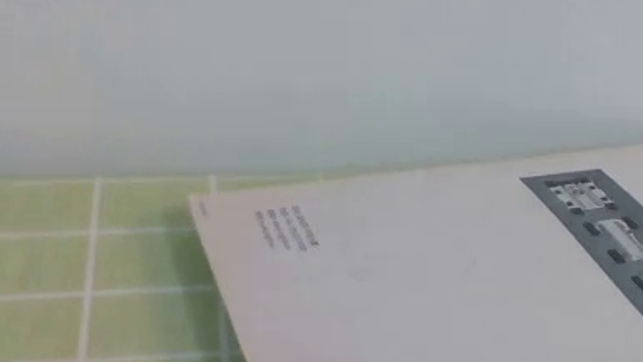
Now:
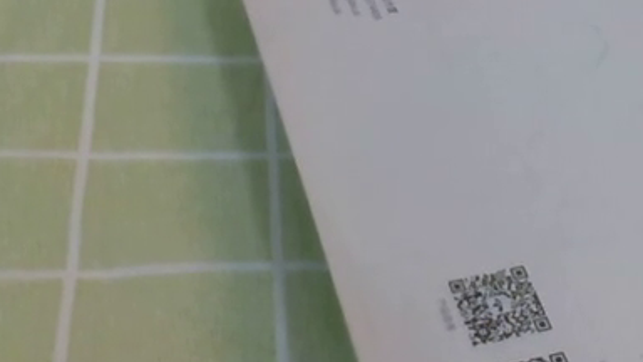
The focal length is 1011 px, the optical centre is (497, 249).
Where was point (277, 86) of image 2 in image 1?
[228, 300]
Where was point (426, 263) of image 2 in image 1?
out of view
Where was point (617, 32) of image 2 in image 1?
[484, 249]
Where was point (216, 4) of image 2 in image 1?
[181, 249]
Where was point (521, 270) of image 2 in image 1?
out of view
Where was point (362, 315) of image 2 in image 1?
out of view
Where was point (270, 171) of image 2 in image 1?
out of view
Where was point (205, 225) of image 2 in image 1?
out of view
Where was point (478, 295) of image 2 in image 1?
out of view
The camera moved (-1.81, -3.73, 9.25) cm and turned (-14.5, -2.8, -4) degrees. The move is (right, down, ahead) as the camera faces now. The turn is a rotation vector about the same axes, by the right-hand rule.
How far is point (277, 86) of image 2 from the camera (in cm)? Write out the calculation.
Same point in image 1: (228, 300)
Lens distortion: small
Corrected for the turn = (228, 300) rotated by (14.5, 2.8, 4) degrees = (281, 25)
Shift in y = 25 − 86 = -61 px
Pixels from centre = 25 − 249 = -224 px
Depth = (focal length × move down − pixels from centre × move ahead) / shift = (1011 × (-3.73) − (-224) × 9.25) / (-61) = (-3771.03 − (-2072)) / (-61) = -1699.03 / (-61) = 27.9 cm
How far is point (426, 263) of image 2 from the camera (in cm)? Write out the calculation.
Same point in image 1: out of view, so can't triangulate
Depth ≈ 24.2 cm
